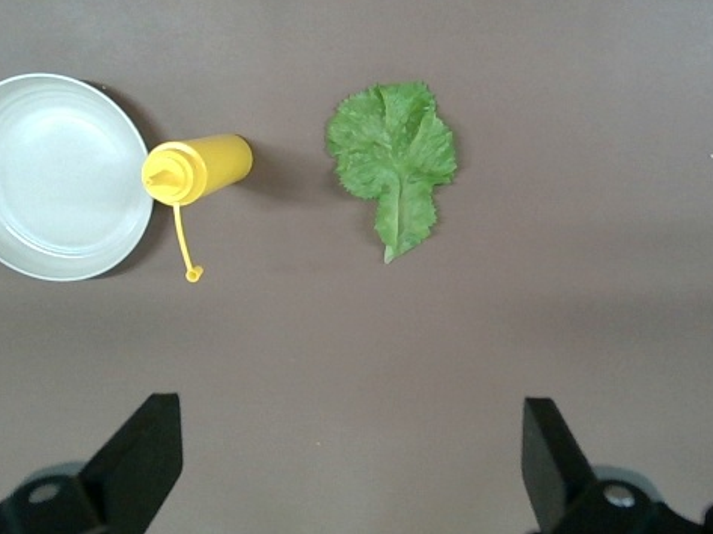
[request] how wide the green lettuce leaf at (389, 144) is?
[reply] The green lettuce leaf at (389, 144) is roughly 11 centimetres across.
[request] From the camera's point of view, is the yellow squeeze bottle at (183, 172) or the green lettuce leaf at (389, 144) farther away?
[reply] Between the green lettuce leaf at (389, 144) and the yellow squeeze bottle at (183, 172), the greater distance from the camera belongs to the green lettuce leaf.
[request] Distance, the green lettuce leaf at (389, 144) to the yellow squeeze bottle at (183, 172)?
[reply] Measured point to point, the green lettuce leaf at (389, 144) and the yellow squeeze bottle at (183, 172) are 20 centimetres apart.
